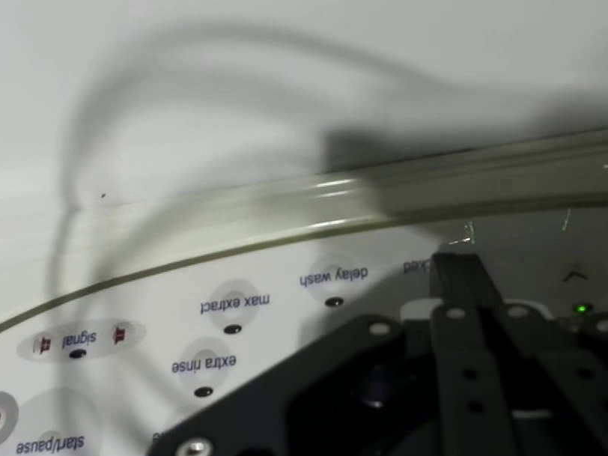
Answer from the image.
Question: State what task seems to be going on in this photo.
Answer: A dark gripper seems to be reaching toward the controls of a washing machine, perhaps to press a button.

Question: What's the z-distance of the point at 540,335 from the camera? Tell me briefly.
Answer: I'd say 0.115 metres.

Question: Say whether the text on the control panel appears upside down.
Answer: Yes, the text on the panel appears upside down.

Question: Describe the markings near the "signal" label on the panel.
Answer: There is a small red mark on each side of the label.

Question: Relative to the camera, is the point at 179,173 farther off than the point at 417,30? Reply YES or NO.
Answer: YES

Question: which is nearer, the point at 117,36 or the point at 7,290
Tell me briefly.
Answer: It looks like the point at 117,36 is nearer.

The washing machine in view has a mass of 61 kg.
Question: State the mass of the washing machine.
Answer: 61 kg

